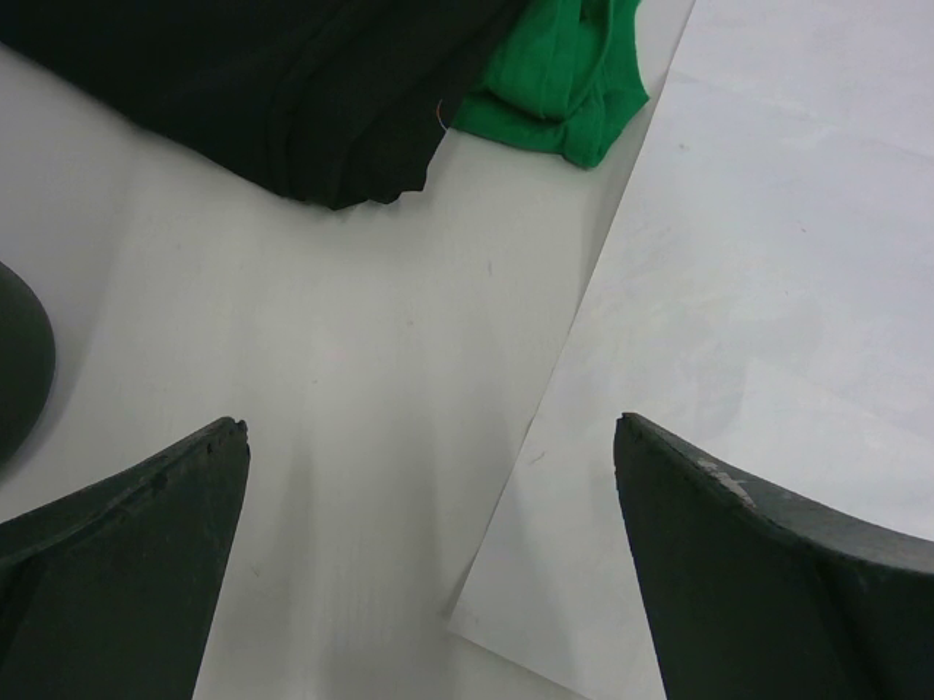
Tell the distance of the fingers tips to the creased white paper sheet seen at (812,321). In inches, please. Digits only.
6.3
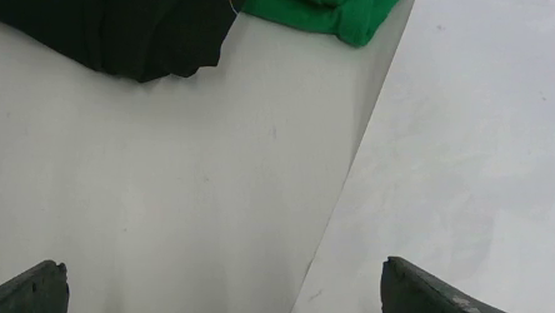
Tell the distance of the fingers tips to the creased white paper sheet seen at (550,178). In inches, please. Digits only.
6.3
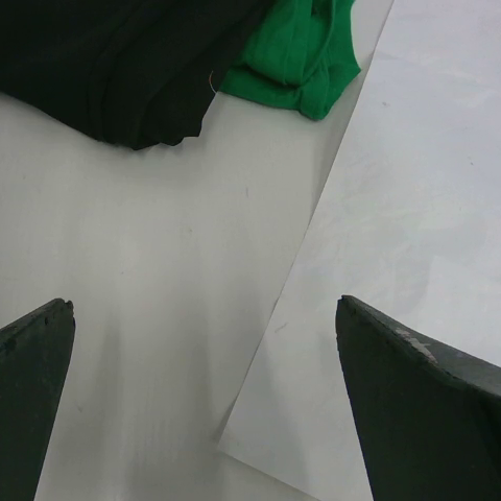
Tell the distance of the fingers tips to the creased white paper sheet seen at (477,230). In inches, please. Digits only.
6.3
